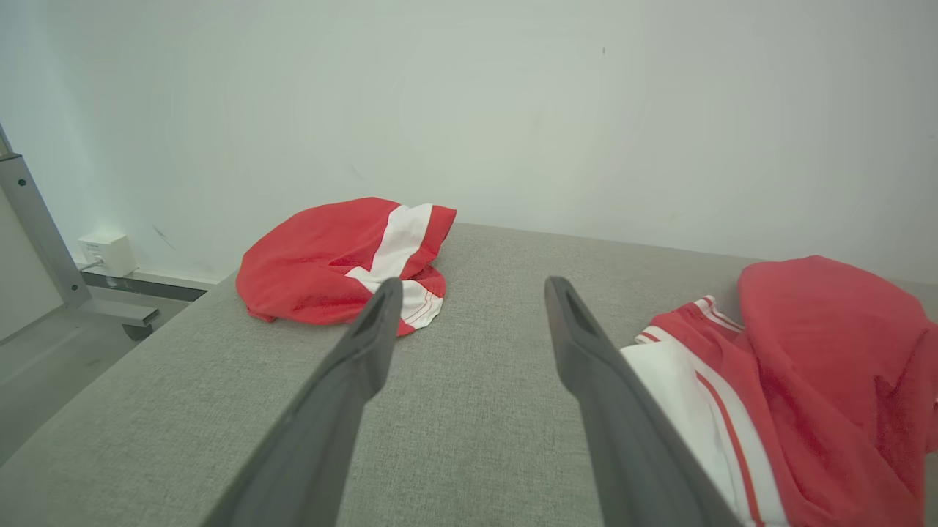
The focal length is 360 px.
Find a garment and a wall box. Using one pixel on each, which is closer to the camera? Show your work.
Garment: pixel (820, 352), depth ≈ 24.7 cm
Wall box: pixel (106, 253), depth ≈ 78.0 cm
Depths: 24.7 < 78.0
Answer: garment
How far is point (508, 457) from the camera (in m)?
0.211
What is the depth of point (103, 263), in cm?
79.6
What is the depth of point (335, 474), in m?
0.067
